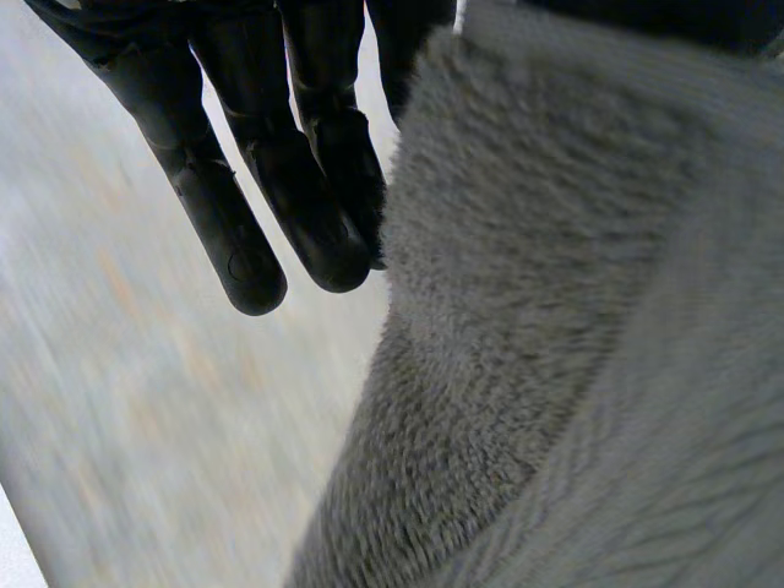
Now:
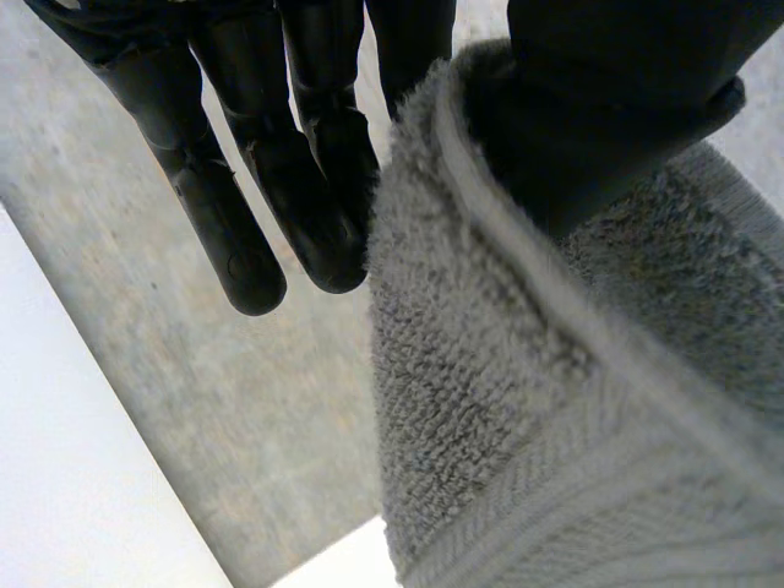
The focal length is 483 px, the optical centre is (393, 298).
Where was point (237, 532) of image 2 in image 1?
out of view
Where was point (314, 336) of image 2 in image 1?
[271, 461]
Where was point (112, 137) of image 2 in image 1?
[59, 239]
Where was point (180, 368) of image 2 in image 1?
[112, 501]
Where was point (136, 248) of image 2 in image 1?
[74, 360]
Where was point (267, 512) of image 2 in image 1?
out of view
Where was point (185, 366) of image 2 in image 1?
[118, 500]
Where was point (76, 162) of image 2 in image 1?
[15, 264]
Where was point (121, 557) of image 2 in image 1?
out of view
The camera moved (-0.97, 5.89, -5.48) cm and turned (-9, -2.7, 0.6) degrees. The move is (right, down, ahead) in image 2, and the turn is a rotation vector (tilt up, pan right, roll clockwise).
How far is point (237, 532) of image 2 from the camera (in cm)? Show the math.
Same point in image 1: out of view, so can't triangulate
Depth ≈ 70.4 cm
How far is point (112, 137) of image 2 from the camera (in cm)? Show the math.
Same point in image 1: (59, 239)
Lens distortion: small
Corrected for the turn = (59, 239) rotated by (9, 2.7, -0.6) degrees = (81, 166)
Shift in x = 81 - 112 = -31 px
Pixels from centre = 81 - 393 = -312 px
Depth = (focal length × move right - pixels from centre × move ahead) / shift = (483 × (-0.97) - (-312) × (-5.48)) / (-31) = (-468.51 - 1709.76) / (-31) = -2178.27 / (-31) = 70.3 cm
